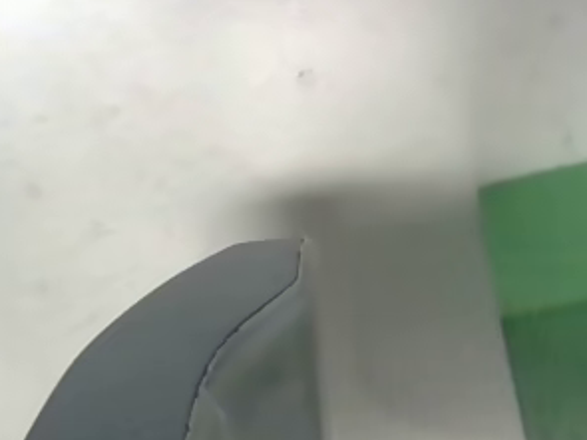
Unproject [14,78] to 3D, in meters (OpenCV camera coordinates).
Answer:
(-0.054, -0.027, 0.155)

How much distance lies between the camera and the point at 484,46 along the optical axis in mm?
143

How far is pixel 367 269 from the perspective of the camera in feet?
0.568

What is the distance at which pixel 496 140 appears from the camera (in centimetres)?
15.2

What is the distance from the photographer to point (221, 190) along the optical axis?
6.49 inches

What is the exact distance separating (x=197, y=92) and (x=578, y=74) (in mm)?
70

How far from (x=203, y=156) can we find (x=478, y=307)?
0.229 feet

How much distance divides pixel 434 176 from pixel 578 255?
1.51 inches

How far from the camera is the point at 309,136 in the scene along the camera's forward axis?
156 mm

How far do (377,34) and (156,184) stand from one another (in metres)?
0.055

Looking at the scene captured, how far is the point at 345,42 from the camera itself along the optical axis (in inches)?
5.70

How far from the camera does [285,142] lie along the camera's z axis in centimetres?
15.7

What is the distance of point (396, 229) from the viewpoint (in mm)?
166

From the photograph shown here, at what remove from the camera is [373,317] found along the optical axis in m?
0.181

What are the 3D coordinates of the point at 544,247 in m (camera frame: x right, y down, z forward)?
(0.043, 0.005, 0.133)

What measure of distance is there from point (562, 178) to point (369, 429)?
0.089 metres

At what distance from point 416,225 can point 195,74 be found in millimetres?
55

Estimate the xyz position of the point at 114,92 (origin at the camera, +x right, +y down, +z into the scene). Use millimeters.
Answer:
(-34, -24, 154)
